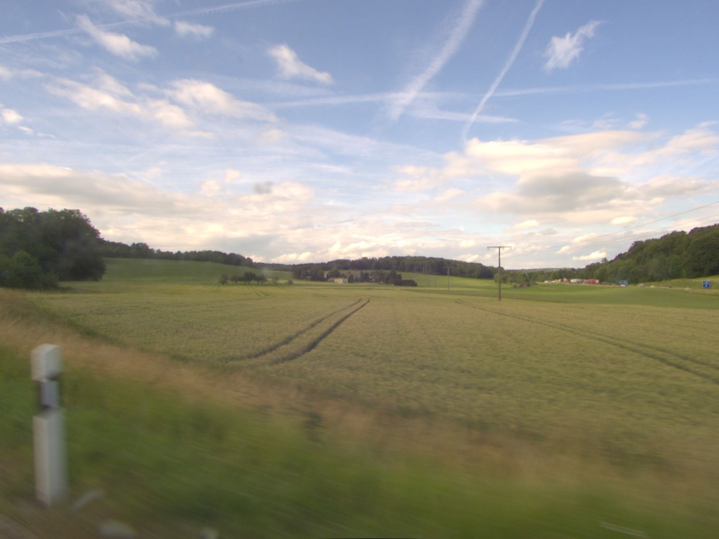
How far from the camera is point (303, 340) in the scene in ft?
86.6

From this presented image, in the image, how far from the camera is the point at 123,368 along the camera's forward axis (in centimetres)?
680

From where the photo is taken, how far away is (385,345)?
2576 centimetres

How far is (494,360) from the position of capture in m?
22.4

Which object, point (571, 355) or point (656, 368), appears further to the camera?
point (571, 355)

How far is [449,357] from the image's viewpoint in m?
22.8

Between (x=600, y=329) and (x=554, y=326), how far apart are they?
152 inches

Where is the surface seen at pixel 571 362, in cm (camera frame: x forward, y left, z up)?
(2227, -1087, -459)

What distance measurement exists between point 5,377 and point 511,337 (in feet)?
94.0

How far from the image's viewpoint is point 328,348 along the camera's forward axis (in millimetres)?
24140

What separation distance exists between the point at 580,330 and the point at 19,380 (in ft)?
126

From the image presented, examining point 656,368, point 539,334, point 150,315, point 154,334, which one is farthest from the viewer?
point 150,315

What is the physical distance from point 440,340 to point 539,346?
6100mm

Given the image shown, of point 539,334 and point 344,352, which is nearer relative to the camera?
point 344,352

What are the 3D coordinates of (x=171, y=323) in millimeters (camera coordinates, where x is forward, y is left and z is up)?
(33156, 14011, -3875)

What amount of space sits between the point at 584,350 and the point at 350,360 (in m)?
14.5

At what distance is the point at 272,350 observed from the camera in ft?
82.5

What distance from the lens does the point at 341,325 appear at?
35061 millimetres

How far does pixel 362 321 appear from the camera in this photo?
39251mm

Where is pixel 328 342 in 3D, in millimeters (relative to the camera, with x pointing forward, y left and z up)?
(25434, 1783, -4069)

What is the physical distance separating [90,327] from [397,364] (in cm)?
2195

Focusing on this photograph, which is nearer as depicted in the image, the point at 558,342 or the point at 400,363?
the point at 400,363

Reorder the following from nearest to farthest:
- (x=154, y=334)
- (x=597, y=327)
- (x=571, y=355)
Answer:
(x=571, y=355) → (x=154, y=334) → (x=597, y=327)
